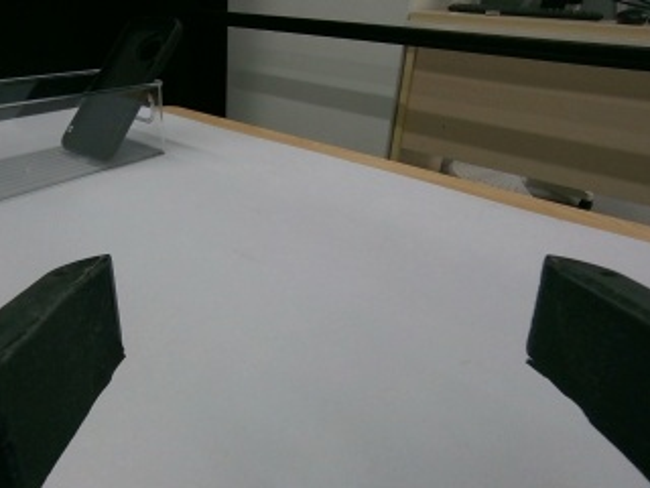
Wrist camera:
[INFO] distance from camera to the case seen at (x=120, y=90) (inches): 15
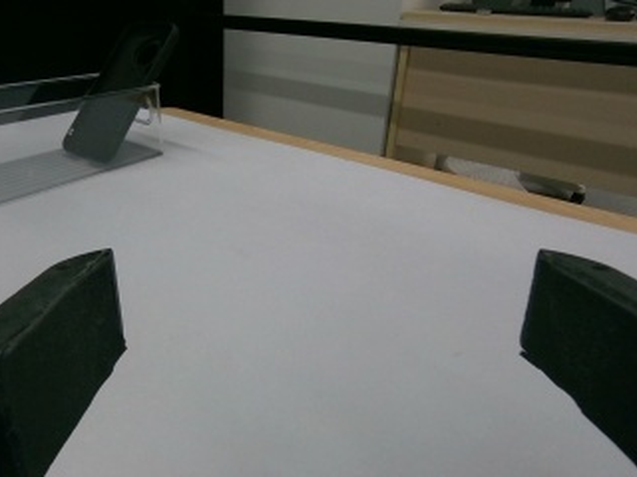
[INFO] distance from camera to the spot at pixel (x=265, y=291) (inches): 10
